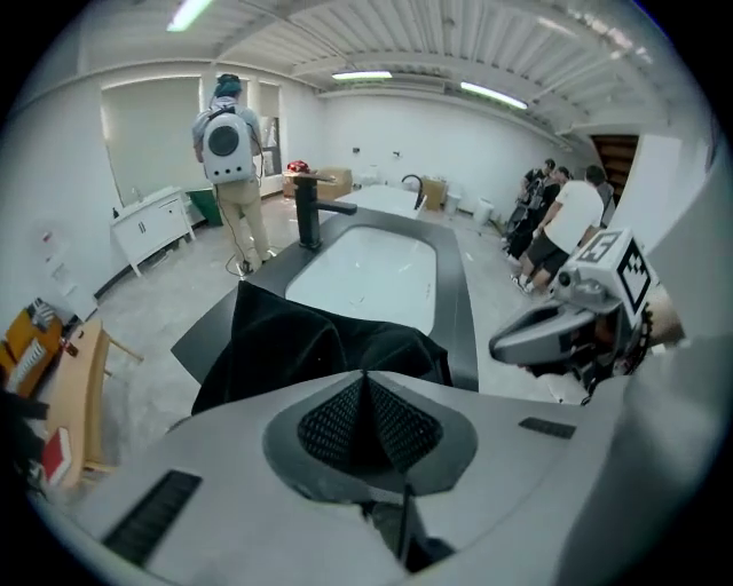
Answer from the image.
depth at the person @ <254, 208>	1.20 m
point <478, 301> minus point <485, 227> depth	-1.89 m
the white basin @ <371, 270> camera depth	0.45 m
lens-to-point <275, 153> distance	3.30 m
